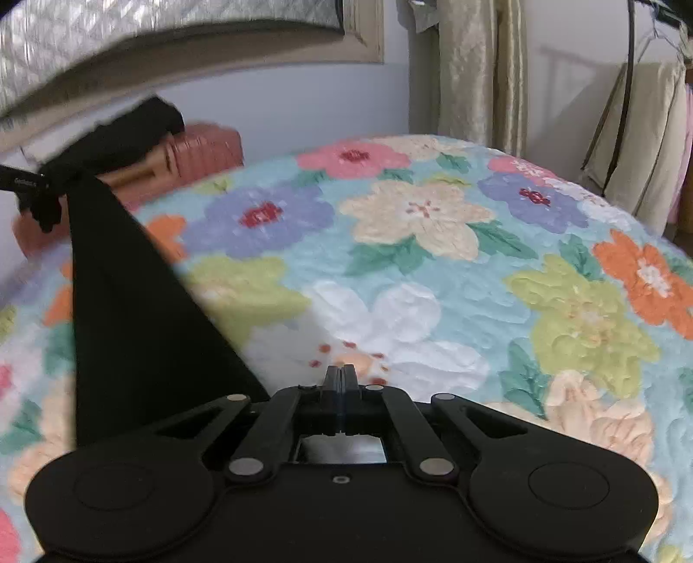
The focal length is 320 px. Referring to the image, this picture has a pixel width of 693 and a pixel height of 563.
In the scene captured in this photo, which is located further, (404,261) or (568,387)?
(404,261)

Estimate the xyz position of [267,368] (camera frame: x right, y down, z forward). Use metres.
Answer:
(-0.041, 0.039, 0.179)

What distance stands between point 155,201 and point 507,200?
1.460ft

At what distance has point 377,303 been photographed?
21.6cm

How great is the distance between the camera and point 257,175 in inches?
15.88

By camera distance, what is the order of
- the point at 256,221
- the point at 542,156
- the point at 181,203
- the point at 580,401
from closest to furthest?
the point at 580,401 → the point at 256,221 → the point at 181,203 → the point at 542,156

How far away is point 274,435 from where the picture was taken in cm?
6.8

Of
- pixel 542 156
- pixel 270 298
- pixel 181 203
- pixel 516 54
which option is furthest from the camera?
pixel 542 156

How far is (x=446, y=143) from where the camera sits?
19.67 inches

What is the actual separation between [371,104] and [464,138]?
1.046 ft

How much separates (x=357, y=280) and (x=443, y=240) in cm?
9.5

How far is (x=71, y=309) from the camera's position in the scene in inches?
8.67

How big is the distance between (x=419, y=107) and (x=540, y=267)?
0.976 metres

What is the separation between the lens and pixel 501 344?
0.187m

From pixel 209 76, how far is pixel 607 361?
865mm

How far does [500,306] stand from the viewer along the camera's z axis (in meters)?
0.211

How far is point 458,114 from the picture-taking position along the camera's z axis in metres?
0.749

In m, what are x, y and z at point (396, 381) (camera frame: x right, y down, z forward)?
(0.031, 0.044, 0.171)

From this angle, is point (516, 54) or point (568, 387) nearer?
point (568, 387)

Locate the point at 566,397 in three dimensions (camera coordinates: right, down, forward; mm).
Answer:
(137, 58, 154)

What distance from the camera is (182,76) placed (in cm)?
54.5

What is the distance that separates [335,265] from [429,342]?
97 millimetres
